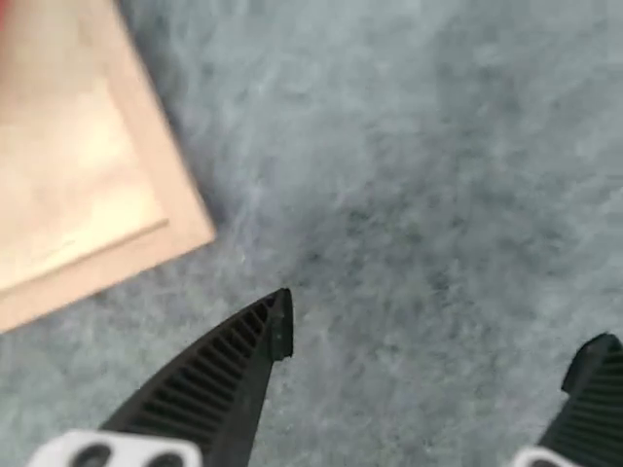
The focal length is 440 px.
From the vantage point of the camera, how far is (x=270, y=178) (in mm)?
143

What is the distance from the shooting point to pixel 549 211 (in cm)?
15.1

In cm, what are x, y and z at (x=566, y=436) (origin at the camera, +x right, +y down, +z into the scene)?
(4.4, 3.7, 8.0)

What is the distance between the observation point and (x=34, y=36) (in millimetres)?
135

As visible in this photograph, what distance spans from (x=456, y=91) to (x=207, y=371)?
0.375 feet

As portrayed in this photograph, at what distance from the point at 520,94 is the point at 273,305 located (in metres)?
0.107

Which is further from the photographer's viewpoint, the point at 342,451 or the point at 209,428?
the point at 342,451

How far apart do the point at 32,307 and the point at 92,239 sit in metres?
0.027

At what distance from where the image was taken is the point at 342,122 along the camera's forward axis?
0.143 metres

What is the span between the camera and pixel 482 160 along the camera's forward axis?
148 millimetres

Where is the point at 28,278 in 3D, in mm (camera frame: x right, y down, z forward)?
(-94, 14, 141)

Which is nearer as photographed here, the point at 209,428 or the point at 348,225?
the point at 209,428

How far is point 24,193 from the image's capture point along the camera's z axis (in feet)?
0.455

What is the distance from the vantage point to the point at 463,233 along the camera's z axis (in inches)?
5.90

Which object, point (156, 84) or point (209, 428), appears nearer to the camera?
point (209, 428)

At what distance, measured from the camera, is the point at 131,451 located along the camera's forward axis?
0.228 feet

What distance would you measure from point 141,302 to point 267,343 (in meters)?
0.057

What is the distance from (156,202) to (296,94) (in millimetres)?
57

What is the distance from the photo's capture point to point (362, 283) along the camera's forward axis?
149 mm

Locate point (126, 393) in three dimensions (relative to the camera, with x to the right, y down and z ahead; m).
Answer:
(-0.065, 0.053, 0.147)

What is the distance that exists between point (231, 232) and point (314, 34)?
0.069m
